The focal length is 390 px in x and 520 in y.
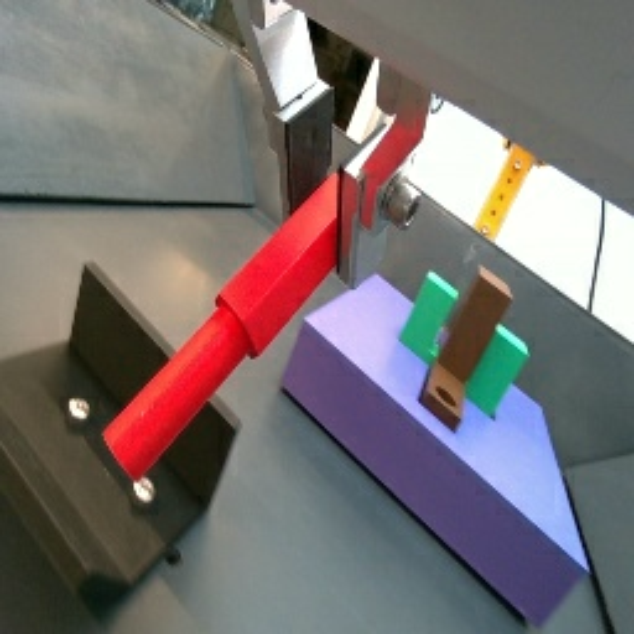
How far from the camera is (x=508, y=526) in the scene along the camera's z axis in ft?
0.87

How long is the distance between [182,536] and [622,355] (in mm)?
539

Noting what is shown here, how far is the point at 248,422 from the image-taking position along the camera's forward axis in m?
0.28

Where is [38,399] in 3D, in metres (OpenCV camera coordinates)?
(-0.142, 0.033, 0.200)

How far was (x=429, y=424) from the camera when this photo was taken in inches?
11.26

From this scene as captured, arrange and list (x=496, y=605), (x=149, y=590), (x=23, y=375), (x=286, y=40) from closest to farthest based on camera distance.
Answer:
(x=286, y=40) → (x=149, y=590) → (x=23, y=375) → (x=496, y=605)

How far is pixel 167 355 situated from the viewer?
20.5 cm

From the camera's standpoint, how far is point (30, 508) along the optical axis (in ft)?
0.44

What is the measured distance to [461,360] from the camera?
344 millimetres

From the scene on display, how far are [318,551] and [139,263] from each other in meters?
0.25

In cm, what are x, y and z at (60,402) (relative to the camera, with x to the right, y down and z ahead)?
(-13.4, 3.5, 20.5)

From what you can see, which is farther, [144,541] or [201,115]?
[201,115]

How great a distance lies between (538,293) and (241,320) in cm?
51.8

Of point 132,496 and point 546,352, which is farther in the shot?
point 546,352

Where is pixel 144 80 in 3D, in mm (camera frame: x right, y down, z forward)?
(-203, -218, 471)

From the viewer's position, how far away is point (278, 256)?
0.13 m

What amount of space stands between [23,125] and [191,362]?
33.2 cm

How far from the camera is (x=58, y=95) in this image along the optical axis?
367mm

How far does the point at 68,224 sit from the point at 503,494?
390mm

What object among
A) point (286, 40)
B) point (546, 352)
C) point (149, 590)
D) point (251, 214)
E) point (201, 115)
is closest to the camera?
point (286, 40)

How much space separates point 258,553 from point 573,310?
484mm

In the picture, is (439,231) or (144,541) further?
(439,231)

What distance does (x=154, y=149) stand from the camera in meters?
0.46
